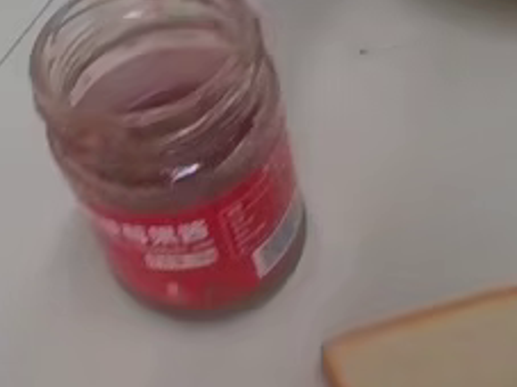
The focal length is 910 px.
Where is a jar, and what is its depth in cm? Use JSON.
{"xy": [156, 89], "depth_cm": 20.5}
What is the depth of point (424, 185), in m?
0.265
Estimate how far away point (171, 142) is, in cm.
19.9
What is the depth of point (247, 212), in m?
0.219
